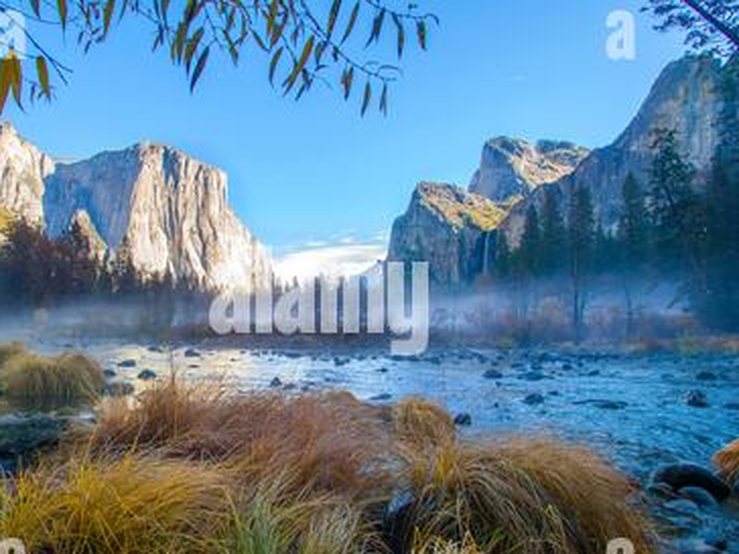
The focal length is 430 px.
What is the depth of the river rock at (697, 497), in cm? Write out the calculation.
Edges: (681, 488), (716, 506)
True size ≈ 31.0 cm
Size in the image = √((716 - 681)² + (506 - 488)²) = 39 px
Distance = focal length × true size / size in the image = 430 × 31.0 / 39 = 341.8 cm
